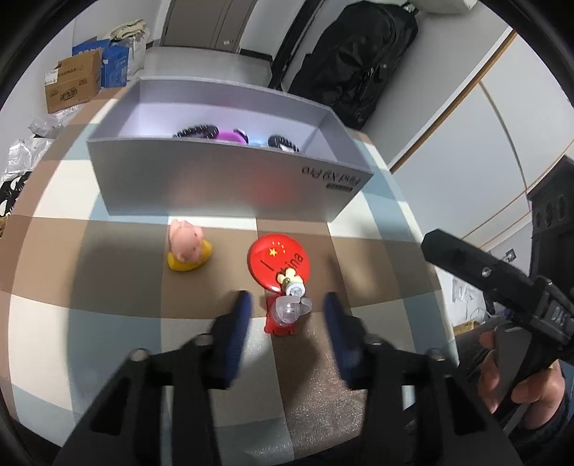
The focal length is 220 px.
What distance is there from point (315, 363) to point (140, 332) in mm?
104

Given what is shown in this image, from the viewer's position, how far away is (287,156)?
0.114m

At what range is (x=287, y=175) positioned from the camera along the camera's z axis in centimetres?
12.8

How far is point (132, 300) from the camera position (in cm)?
9.9

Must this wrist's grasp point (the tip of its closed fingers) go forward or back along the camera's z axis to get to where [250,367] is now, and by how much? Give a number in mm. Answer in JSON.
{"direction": "back", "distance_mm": 23}

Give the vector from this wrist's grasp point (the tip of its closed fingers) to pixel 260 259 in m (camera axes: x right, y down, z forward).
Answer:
(-0.016, -0.025, 0.007)

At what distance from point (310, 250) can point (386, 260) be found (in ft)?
0.269

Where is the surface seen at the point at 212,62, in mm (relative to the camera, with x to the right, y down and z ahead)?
(-610, -1506, 1283)

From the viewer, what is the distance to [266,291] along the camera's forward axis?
135 mm

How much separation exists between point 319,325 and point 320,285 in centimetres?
2.9

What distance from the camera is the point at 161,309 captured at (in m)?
0.105

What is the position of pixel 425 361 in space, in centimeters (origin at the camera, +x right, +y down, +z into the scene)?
(5.5, 4.6, 6.6)

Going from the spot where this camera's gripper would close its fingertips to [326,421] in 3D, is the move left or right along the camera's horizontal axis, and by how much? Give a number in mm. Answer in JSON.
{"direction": "right", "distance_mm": 25}

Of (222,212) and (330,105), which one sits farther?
(330,105)

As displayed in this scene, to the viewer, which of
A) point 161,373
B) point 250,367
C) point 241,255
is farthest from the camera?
point 241,255

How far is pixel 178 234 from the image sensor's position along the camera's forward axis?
109 mm

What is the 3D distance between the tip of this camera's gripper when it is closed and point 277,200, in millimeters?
67

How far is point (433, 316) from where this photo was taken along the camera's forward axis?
0.182 m

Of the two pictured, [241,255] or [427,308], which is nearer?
[241,255]

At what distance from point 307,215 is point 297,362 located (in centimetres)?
10.7

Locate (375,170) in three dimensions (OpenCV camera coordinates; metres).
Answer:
(0.123, -0.102, 0.277)

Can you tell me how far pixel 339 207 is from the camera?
0.170 m

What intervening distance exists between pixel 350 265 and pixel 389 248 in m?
0.062

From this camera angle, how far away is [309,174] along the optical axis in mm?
130

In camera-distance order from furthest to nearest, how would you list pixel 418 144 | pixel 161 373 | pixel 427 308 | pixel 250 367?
pixel 418 144
pixel 427 308
pixel 250 367
pixel 161 373

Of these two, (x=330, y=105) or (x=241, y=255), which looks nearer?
(x=241, y=255)

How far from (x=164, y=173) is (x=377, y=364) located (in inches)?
5.20
